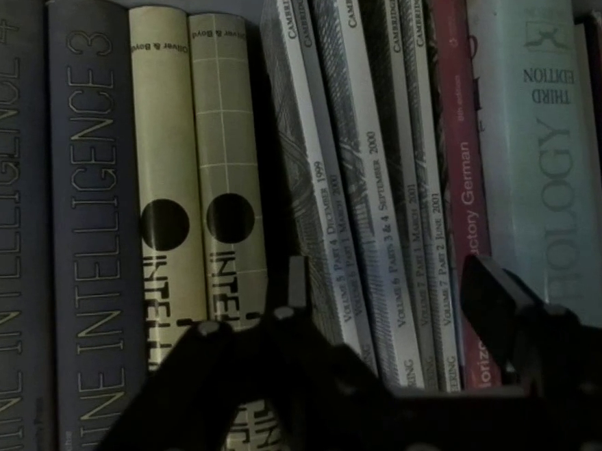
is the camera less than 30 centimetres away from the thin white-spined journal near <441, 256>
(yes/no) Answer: Yes
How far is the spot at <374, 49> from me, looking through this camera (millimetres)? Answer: 204 millimetres
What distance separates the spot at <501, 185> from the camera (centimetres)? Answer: 18.8 centimetres
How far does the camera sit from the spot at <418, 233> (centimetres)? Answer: 19.0 centimetres
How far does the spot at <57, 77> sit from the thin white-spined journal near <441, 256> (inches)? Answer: 7.1 inches
